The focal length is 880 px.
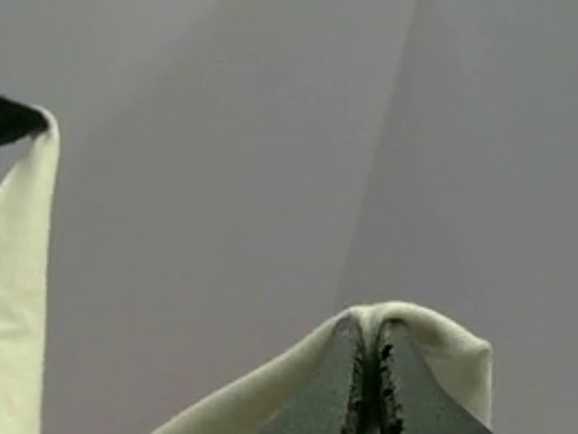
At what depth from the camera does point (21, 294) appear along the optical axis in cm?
48.3

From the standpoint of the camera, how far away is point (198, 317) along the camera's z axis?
1178 millimetres

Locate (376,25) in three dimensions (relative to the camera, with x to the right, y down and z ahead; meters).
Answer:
(0.127, -0.272, 1.240)

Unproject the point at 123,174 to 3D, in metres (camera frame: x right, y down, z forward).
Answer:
(-0.194, -0.050, 1.065)

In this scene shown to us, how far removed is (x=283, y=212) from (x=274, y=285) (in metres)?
0.106

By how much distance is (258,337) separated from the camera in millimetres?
1251

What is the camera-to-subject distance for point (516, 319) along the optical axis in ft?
3.453

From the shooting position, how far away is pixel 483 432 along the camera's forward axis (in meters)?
0.093

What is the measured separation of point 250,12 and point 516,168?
392 mm

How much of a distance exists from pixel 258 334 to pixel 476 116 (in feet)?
1.411

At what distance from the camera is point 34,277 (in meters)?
0.491

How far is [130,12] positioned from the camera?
3.412 ft

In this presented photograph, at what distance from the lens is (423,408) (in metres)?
0.102

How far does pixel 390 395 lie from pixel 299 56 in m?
1.095

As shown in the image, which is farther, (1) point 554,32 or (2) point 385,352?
(1) point 554,32

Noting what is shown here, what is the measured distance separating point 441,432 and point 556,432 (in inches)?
38.31

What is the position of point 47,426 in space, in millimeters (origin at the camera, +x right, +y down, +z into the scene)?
(-286, 251, 1086)

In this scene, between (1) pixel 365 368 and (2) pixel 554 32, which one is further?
(2) pixel 554 32

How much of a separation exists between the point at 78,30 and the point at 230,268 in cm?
36.3

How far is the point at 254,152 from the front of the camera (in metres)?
1.168
